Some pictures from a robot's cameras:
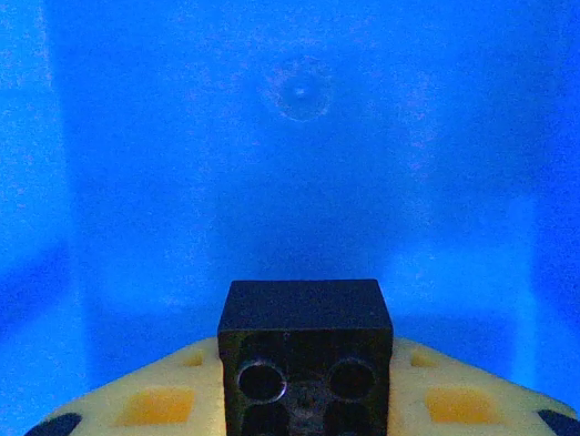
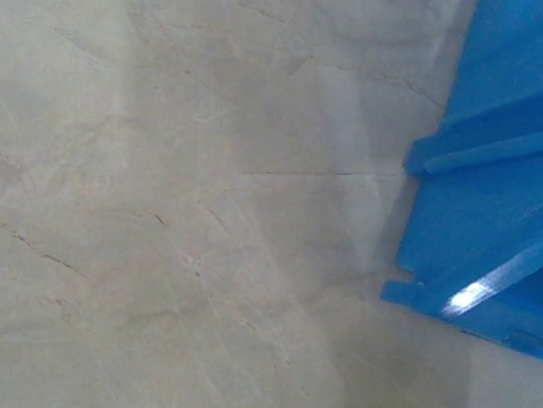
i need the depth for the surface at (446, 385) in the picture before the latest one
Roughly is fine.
By my estimate, the surface at (446, 385) in the picture before the latest one is 3 inches from the camera.
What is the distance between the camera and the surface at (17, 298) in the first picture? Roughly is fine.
In camera coordinates, the surface at (17, 298) in the first picture has a depth of 4 inches.
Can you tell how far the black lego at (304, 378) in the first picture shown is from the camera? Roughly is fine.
From the lens, the black lego at (304, 378) in the first picture shown is about 3 inches away.
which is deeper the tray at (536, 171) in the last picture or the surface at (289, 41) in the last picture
From the camera's viewpoint, the farther of the tray at (536, 171) in the last picture and the surface at (289, 41) in the last picture is the surface at (289, 41) in the last picture.
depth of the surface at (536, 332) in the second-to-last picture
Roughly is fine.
The distance from the camera to the surface at (536, 332) in the second-to-last picture comes out to 5 inches.
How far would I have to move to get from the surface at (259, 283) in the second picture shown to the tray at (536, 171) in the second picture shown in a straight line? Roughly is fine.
The surface at (259, 283) in the second picture shown and the tray at (536, 171) in the second picture shown are 5 inches apart.
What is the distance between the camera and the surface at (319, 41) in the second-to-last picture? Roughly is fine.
Looking through the camera, the surface at (319, 41) in the second-to-last picture is about 4 inches away.
